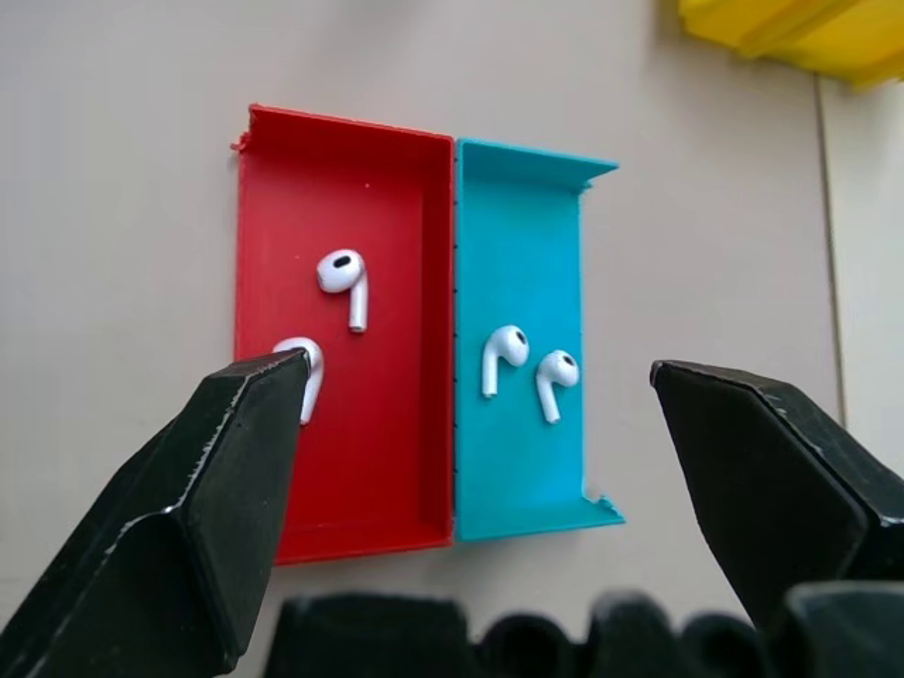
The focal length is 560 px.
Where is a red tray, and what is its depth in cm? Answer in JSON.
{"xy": [328, 184], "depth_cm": 21.2}
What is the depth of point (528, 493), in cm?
23.1
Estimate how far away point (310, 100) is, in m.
0.216
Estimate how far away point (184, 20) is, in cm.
20.1
